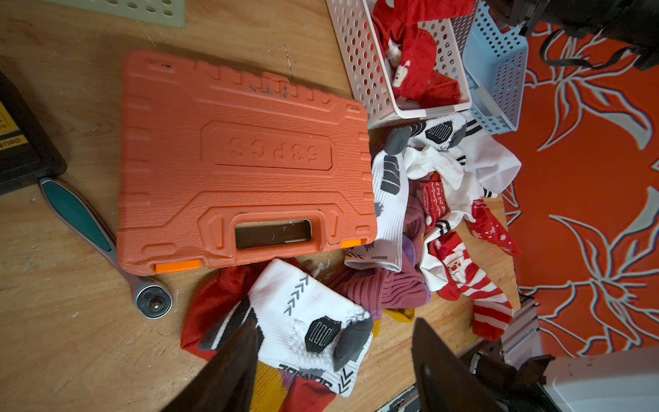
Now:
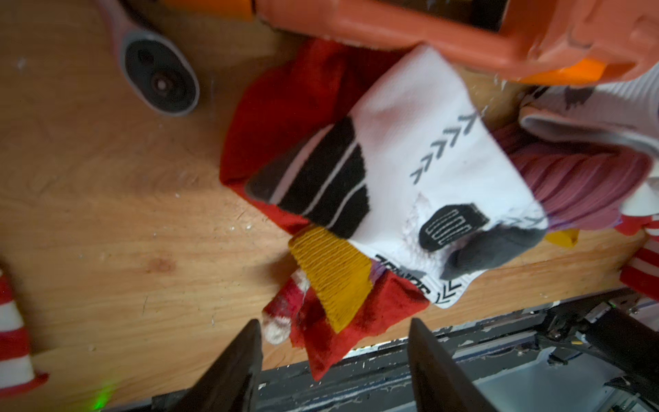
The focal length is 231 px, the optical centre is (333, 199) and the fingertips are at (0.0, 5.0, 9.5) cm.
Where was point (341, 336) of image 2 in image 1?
out of view
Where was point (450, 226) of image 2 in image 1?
[321, 332]
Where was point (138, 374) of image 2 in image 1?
out of view
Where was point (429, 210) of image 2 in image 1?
[305, 327]
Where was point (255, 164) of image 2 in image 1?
[202, 331]
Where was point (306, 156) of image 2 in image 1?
[228, 320]
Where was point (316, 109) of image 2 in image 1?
[233, 295]
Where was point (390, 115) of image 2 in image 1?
[266, 289]
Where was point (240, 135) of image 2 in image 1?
[194, 318]
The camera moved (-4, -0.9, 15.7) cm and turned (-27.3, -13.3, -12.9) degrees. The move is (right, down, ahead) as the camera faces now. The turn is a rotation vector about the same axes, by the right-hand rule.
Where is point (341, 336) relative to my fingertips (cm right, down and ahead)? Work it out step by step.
Same point in image 1: out of view, so can't triangulate
Depth ≈ 15.6 cm
Right of the camera ≈ 0.6 cm
Down from the camera ≈ 8.7 cm
From the fingertips = (right, down, depth) - fingertips = (0.6, 8.7, 15.6) - (0.0, 5.0, 9.5) = (0.6, 3.7, 6.1) cm
Between the fingers? no
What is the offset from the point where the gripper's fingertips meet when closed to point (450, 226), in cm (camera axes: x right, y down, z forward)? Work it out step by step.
Same point in image 1: (321, 332)
Lens distortion: small
With the camera's turn undone = (321, 332) rotated by (27.3, 13.3, 12.9) degrees = (359, 211)
Disparity in x = 359 - 450 = -91 px
Pixels from centre = 359 - 333 = 26 px
Depth = (focal length · move right - pixels from centre · move ahead) / disparity = (231 · (-4) - 26 · 15.7) / (-91) = (-924 - 408.2) / (-91) = -1332.2 / (-91) = 14.6 cm
Right of the camera = (x - centre x) · depth / focal length = (450 - 333) · 14.6 / 231 = 7.4 cm
Down from the camera = (y - centre y) · depth / focal length = (226 - 199) · 14.6 / 231 = 1.7 cm
From the fingertips = (right, down, depth) - fingertips = (7.4, 1.7, 14.6) - (0.0, 5.0, 9.5) = (7.4, -3.3, 5.1) cm
Between the fingers? no
